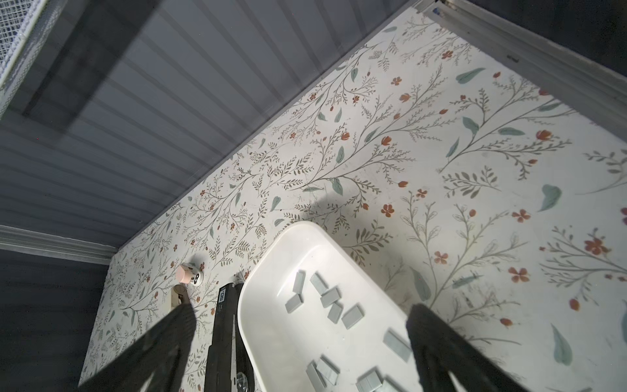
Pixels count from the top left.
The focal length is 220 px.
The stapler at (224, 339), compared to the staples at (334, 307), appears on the left side in the image.
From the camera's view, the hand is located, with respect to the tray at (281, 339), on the right.
